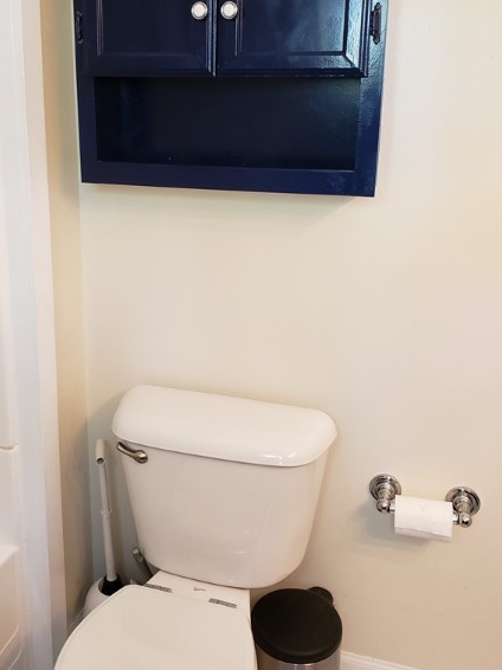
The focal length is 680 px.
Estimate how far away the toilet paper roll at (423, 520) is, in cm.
137.8
